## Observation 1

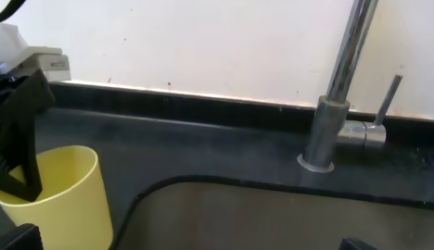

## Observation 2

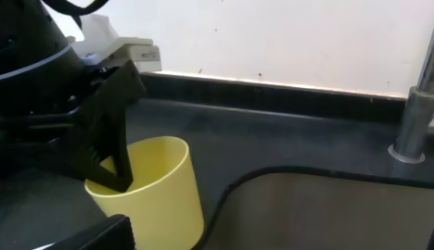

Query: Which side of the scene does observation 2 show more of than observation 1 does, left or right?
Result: left
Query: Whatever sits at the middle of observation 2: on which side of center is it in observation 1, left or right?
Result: left
